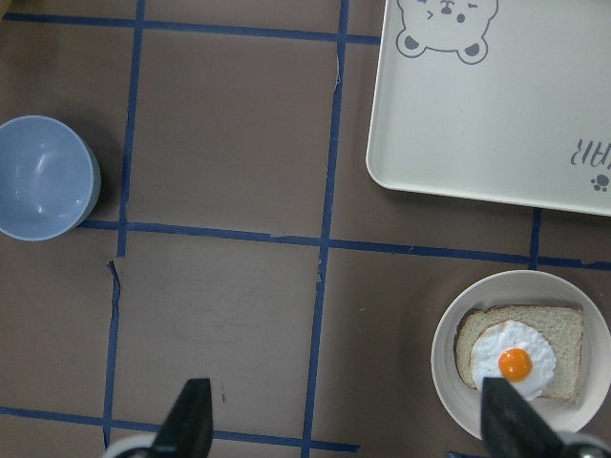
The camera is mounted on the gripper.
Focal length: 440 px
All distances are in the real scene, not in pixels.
I'm wondering how far point <69, 189> is from point <389, 419>. Roughly is fine. 463 mm
Can you estimate how far point <8, 77> is from point <241, 159>? Roughly is fine. 298 mm
Length of the straight line joining point <58, 312> and point <173, 160>? Roughly is fine. 229 mm
Depth estimate for point <69, 189>, please. Roughly is fine. 519 mm
How far back from the lens is point <389, 419>? Roughly is fine. 518 mm
